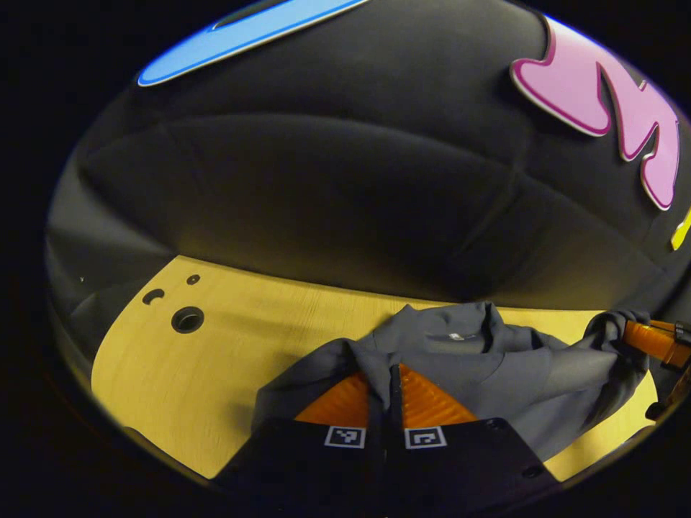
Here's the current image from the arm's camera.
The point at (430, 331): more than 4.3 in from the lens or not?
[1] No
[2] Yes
2
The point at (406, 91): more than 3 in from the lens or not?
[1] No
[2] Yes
2
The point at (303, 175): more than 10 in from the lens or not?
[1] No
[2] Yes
1
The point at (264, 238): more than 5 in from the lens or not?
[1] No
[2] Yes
2
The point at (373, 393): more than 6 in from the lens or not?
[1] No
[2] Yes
1
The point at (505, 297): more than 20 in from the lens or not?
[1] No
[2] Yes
1
